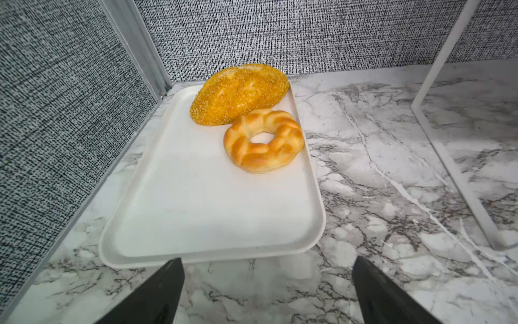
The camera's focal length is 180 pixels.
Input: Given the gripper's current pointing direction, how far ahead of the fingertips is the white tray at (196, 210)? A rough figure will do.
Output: Around 88 millimetres.
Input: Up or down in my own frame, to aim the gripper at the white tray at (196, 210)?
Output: Down.
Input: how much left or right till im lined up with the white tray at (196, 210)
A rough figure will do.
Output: 73 millimetres to the left.
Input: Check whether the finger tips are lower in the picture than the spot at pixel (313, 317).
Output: No.
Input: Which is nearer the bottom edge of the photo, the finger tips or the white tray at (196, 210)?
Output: The finger tips.
